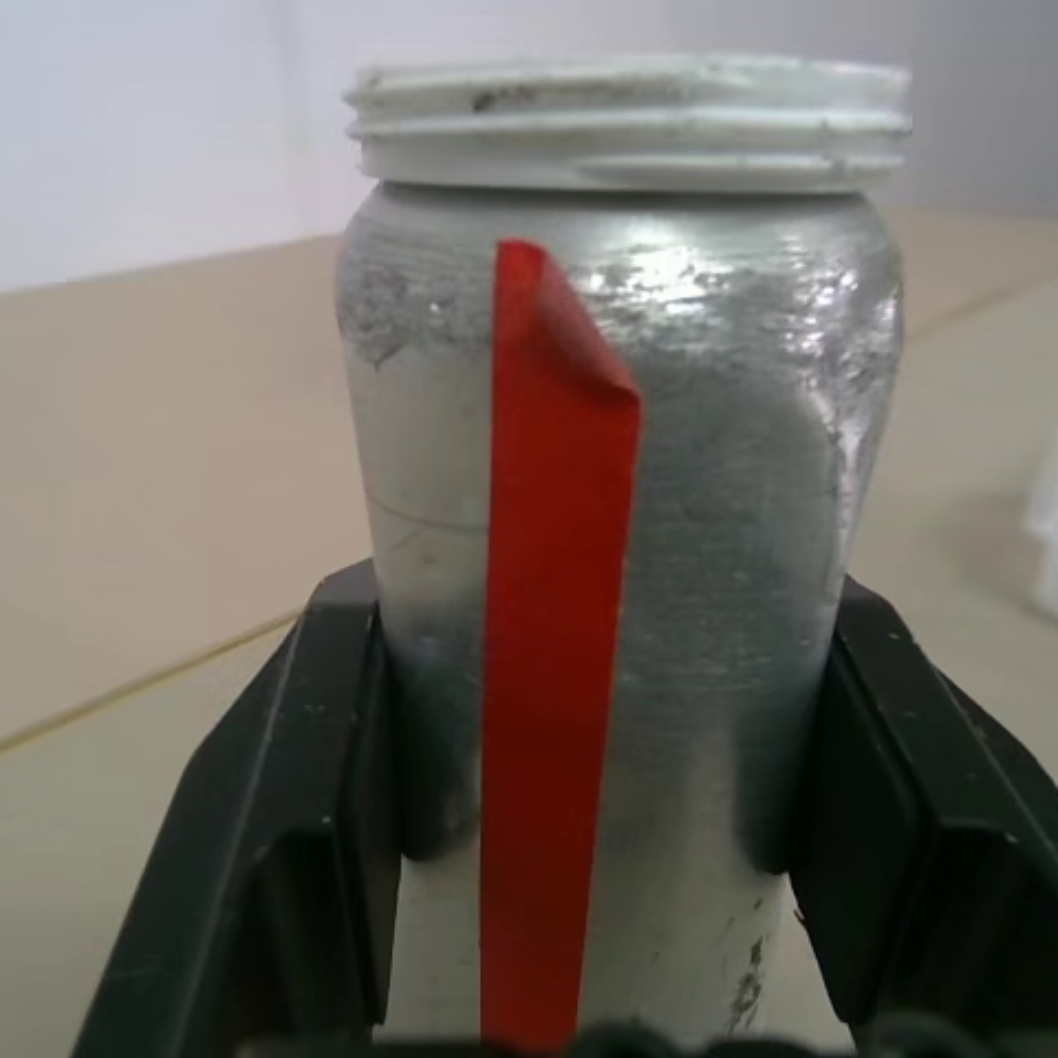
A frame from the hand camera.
Estimate the actual length of the lid at <629, 122>. (Unit: centimetres) No need to be exact.
roughly 4 cm
Report the point-to-point distance between the lid at <629, 122> and the red strip at <545, 882>. (Unit: centimetres) No need to be exact.
roughly 6 cm
